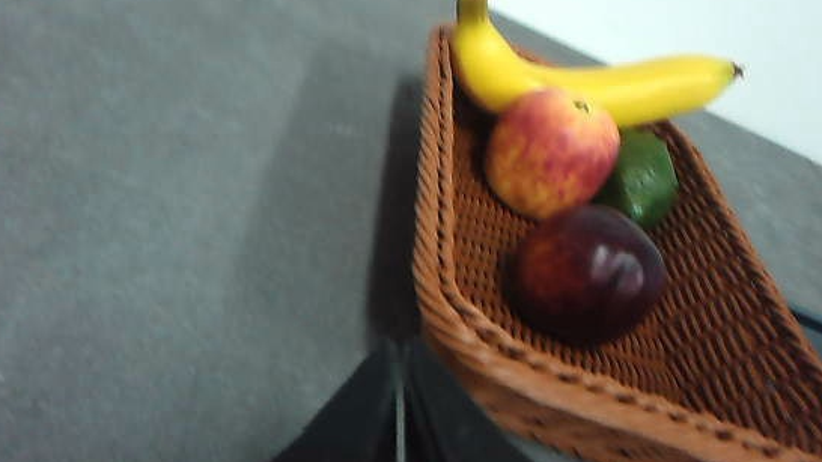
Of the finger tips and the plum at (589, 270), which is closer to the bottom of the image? The finger tips.
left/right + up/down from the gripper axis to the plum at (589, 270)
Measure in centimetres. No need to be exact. Right 8cm, then down 6cm.
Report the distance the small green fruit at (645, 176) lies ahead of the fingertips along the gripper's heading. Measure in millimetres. Roughly 266mm.
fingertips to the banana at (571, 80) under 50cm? Yes.
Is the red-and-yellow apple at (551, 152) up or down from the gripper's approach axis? Down.
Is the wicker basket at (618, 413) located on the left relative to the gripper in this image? No.
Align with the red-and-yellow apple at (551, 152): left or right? Right.
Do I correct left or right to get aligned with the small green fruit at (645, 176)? Right.
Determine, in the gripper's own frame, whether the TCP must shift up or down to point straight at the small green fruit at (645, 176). Down.
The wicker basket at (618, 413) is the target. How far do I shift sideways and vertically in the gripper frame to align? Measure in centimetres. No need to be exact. Right 7cm, then down 7cm.
